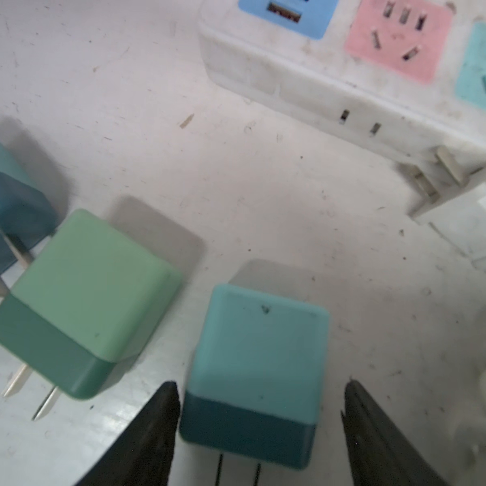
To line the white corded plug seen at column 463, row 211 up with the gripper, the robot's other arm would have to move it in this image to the left.
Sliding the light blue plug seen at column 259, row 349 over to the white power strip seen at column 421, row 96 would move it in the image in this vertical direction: up.
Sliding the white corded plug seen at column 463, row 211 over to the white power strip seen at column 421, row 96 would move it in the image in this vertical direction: up.
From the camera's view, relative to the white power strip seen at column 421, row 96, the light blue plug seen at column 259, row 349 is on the left.
